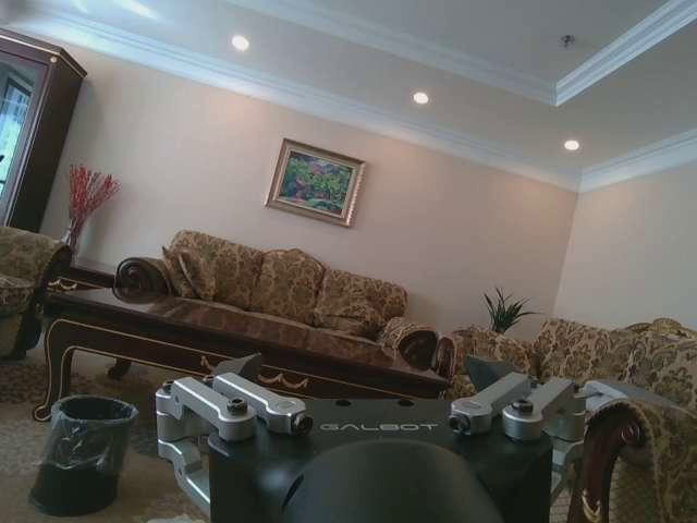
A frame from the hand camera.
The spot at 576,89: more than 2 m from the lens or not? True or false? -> True.
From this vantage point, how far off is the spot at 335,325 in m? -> 3.4 m.
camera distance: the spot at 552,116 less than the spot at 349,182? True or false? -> True.
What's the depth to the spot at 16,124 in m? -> 3.2 m.
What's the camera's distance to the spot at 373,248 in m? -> 3.9 m.
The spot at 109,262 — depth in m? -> 3.6 m.
